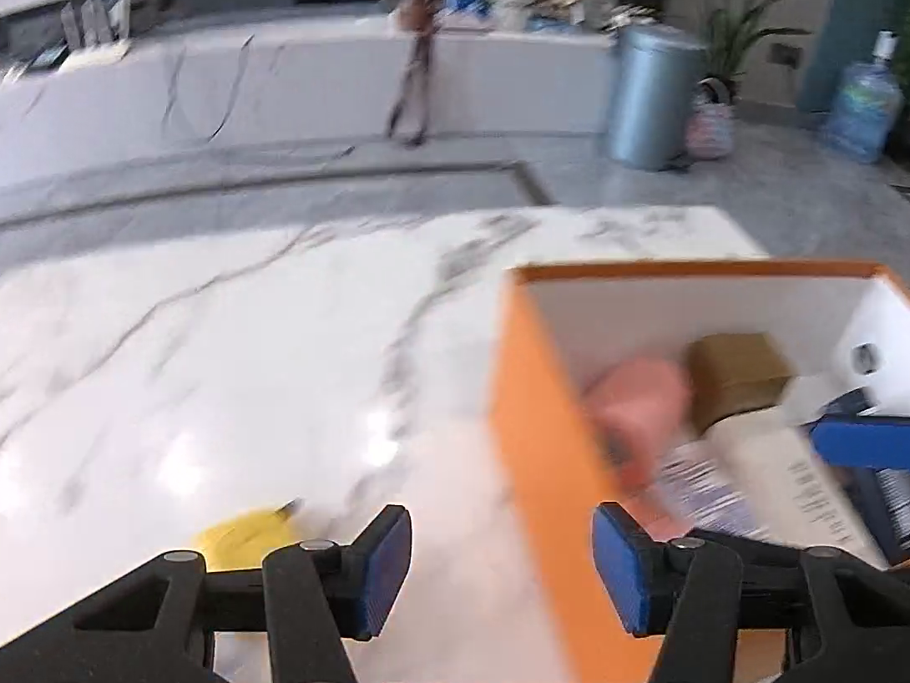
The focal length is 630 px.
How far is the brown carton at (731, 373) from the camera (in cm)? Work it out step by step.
Real size ~ 5.5 cm
Opposite edges: (716, 334), (747, 413)
Size in pixels = sqrt((747 - 716)**2 + (413 - 334)**2) = 85 px
Depth = focal length * real size / size in pixels = 630 * 5.5 / 85 = 40.8 cm
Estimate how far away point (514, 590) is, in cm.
31.4
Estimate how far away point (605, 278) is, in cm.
34.3
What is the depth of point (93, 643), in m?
0.061
